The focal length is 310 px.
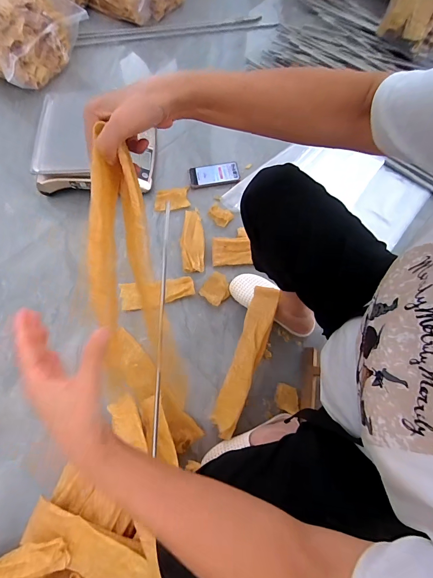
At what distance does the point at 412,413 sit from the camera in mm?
257

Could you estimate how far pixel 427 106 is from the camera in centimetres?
28.4

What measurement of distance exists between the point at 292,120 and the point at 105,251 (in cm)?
25.9

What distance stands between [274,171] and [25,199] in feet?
2.803

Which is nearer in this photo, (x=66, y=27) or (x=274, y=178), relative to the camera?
(x=274, y=178)

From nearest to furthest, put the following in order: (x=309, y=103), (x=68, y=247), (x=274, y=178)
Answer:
(x=309, y=103) < (x=274, y=178) < (x=68, y=247)

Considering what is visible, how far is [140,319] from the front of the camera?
2.718ft

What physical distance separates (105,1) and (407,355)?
1.671 metres

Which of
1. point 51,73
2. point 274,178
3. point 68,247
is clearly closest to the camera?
point 274,178

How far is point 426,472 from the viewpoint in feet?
0.764

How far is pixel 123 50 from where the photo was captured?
1.304m

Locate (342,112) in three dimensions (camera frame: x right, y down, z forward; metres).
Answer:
(0.141, -0.196, 0.344)

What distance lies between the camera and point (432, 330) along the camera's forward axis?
0.854ft

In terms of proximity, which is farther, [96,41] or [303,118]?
[96,41]

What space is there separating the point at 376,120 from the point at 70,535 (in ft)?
2.691

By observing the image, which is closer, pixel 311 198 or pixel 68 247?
pixel 311 198

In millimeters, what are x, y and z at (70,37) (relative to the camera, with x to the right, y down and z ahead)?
(-523, -901, 1105)

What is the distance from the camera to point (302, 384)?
756 millimetres

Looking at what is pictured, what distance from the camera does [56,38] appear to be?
109.3cm

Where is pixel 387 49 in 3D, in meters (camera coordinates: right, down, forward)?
(0.620, -0.867, 1.117)

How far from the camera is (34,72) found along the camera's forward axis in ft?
3.570

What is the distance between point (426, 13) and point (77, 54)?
126.9 cm

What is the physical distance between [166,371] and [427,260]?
0.629 meters
